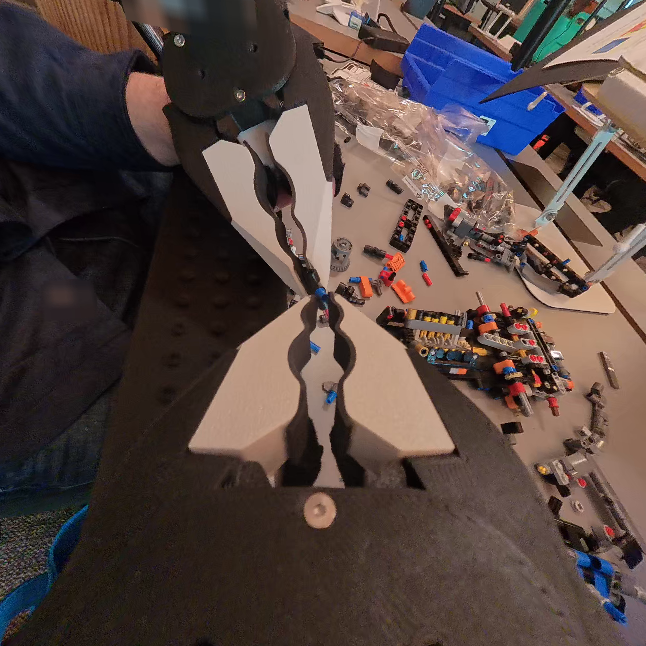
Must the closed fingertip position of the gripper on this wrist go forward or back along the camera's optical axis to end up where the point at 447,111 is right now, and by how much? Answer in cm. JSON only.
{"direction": "forward", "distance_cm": 31.8}

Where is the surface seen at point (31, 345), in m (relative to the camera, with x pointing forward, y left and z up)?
(0.234, 0.251, -0.020)

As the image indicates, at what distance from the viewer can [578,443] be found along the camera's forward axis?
0.23 metres

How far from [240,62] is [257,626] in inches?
8.14

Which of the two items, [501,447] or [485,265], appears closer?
[501,447]

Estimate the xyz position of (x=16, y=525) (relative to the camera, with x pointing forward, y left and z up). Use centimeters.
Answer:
(60.9, 68.9, -45.4)

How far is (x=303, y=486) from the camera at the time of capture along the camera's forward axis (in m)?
0.17

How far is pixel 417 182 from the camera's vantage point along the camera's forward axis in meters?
0.36

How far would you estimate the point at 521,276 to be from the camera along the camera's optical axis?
36.9cm

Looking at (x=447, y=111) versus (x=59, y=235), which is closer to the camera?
(x=59, y=235)

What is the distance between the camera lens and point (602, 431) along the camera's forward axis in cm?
25.5

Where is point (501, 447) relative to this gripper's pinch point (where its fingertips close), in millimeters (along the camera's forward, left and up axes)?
(-88, -42, -45)

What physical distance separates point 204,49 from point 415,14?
1554 millimetres

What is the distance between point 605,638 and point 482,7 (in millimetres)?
7421

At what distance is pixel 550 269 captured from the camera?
0.40 meters

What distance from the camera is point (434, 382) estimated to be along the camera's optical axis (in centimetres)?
8.2

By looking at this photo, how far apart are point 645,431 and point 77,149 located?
63.5 cm

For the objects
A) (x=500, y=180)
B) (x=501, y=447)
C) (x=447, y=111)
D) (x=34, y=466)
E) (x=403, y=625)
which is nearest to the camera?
(x=403, y=625)

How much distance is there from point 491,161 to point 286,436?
710mm

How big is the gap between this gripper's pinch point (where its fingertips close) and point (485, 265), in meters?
0.30

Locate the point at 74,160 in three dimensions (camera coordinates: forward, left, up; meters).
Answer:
(0.268, 0.246, 0.161)

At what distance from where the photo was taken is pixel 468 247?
1.208 feet

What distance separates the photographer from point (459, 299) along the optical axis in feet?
1.00

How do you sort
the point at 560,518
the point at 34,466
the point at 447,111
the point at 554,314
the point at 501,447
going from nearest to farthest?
the point at 501,447
the point at 560,518
the point at 34,466
the point at 554,314
the point at 447,111

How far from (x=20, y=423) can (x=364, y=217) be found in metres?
0.39

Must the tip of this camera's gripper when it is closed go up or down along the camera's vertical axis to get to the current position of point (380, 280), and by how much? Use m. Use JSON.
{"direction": "up", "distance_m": 0.028}

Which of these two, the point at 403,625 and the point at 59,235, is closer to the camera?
the point at 403,625
